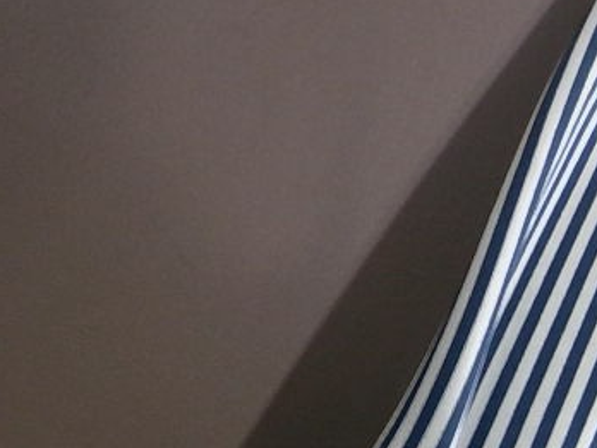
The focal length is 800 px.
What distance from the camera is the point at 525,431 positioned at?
0.690 feet

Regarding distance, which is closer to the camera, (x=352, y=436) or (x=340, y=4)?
(x=352, y=436)

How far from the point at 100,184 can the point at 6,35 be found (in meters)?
0.048

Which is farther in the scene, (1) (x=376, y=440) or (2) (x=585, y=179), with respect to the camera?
(2) (x=585, y=179)

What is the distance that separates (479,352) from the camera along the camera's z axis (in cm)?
21.0

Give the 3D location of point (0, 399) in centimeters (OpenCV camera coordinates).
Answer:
(-7.7, 4.5, 20.1)

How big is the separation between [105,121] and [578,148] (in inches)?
5.27

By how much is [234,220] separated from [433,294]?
5.9 centimetres

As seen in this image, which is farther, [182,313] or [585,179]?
[585,179]

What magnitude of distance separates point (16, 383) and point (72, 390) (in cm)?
1.5

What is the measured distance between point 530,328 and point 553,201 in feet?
0.122

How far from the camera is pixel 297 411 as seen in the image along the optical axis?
0.211 meters

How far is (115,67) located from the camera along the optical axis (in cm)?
22.0

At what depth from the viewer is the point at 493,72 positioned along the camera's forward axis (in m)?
0.236

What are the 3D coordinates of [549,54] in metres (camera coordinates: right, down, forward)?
(0.073, -0.050, 0.240)

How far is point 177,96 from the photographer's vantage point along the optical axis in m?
0.222

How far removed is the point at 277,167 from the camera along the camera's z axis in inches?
8.75

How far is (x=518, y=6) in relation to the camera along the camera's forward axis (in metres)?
0.241

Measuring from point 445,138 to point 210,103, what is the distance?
2.65 inches

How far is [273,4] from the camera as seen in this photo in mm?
230

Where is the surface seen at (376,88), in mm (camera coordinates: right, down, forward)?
(22, -38, 230)
